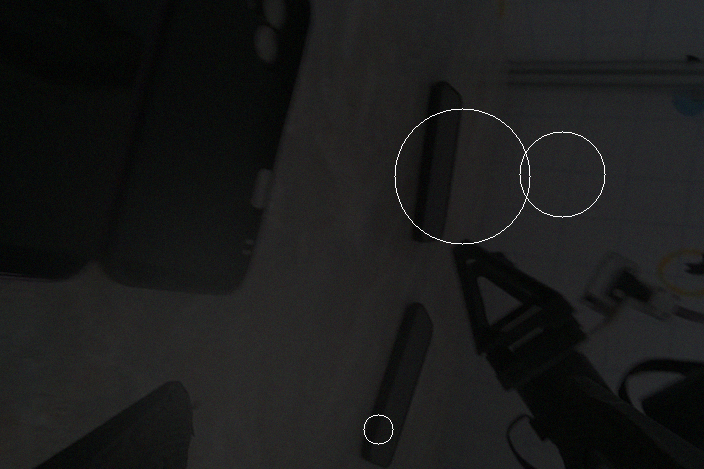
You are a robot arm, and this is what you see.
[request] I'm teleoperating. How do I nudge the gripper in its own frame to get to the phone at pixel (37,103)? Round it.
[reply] Left 9 centimetres, up 5 centimetres, forward 6 centimetres.
